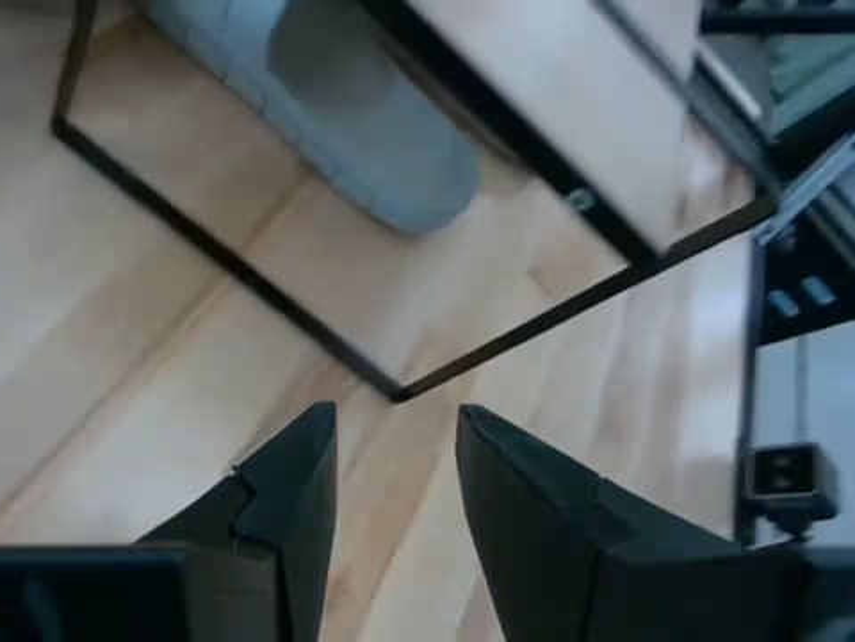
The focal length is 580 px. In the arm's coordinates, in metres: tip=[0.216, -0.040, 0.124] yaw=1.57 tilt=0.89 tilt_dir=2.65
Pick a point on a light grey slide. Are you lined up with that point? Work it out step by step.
Light grey slide: pixel (293, 52)
Where the gripper would land if lowered straight down: (200, 497)
Offset right in the picture ~ 0.020 m
Offset up in the picture ~ 0.217 m
Picture right, in the arm's axes = (cos(yaw), sin(yaw)) = (cos(1.57), sin(1.57)) = (0.001, 1.000)
Picture up, in the arm's axes = (-sin(yaw), cos(yaw)) = (-1.000, 0.001)
Move = offset right * picture right + offset up * picture up = 0.020 * (0.001, 1.000) + 0.217 * (-1.000, 0.001) = (-0.217, 0.020) m
Target = tip + move = (0.216, -0.040) + (-0.217, 0.020) = (-0.001, -0.020) m
Distance to move = sqrt((-0.217)**2 + 0.020**2) = 0.218 m
Lined up (within 0.02 m)? 0.218 >= 0.02, so no
